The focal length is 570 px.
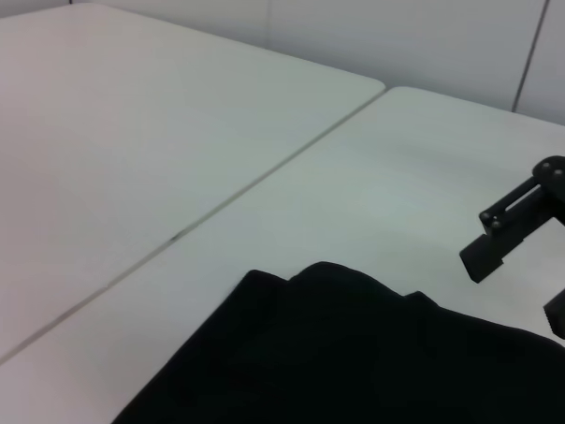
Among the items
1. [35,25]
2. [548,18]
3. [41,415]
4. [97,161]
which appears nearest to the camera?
[41,415]

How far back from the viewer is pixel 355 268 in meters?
0.44

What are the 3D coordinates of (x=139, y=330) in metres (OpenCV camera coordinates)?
(-0.090, 0.075, 0.361)

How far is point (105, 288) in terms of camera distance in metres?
0.39

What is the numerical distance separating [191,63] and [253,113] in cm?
17.8

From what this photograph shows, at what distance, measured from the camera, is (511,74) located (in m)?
0.75

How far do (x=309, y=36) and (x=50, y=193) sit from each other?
506mm

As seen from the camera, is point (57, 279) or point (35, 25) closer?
point (57, 279)

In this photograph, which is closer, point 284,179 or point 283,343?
point 283,343

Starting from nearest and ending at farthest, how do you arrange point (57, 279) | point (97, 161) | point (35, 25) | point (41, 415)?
point (41, 415), point (57, 279), point (97, 161), point (35, 25)

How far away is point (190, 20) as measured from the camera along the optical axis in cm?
93.4

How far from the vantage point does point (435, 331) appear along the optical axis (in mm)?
367

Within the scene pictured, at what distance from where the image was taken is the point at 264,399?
1.038ft

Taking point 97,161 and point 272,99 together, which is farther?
point 272,99

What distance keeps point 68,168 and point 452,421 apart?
1.259ft

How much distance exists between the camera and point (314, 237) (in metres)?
0.47

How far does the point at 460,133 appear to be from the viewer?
679 mm

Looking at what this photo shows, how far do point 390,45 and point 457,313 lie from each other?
52.0cm

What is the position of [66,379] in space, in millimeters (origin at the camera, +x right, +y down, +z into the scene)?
(-122, 95, 325)

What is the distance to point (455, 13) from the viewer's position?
74.7cm

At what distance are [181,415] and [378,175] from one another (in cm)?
33.7

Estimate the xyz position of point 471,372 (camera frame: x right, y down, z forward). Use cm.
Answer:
(11.3, 9.6, 34.2)

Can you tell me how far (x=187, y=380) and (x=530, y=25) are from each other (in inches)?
24.46
